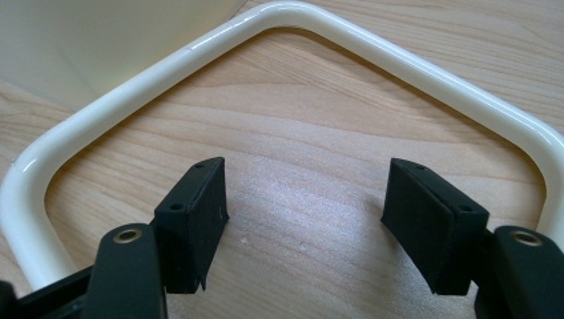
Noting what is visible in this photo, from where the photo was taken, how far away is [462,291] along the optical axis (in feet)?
0.22

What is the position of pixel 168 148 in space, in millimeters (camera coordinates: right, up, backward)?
(-48, 5, -122)

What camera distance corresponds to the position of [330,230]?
0.10 meters

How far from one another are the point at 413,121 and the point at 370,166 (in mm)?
33

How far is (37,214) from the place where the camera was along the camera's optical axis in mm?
103

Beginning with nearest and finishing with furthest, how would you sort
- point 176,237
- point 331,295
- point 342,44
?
point 176,237 < point 331,295 < point 342,44

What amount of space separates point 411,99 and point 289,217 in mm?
83

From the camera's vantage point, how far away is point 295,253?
10.0 centimetres

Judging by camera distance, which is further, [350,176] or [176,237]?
[350,176]

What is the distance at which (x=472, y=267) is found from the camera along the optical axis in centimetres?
6.5

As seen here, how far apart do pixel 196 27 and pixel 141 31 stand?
0.03 metres

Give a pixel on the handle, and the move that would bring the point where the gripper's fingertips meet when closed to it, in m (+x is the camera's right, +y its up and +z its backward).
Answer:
[379,51], offset (0.038, 0.059, -0.026)

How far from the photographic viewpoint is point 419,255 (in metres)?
0.07

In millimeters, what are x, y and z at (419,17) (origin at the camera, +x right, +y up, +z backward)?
(81, 83, -169)

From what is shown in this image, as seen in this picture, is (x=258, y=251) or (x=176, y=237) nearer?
(x=176, y=237)

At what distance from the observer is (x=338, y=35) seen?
148 millimetres

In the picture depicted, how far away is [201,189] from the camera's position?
73 millimetres

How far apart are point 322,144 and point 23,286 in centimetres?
11.5
